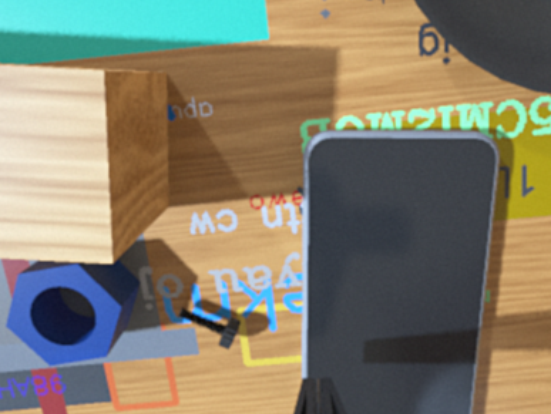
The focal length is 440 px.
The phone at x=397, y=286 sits 0.172 meters from the camera.
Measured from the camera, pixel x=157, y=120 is 0.155 meters away.
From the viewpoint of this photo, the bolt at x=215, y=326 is 0.183 meters away.
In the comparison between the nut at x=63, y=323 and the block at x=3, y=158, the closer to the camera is the block.
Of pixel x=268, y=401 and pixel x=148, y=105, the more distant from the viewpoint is pixel x=268, y=401.
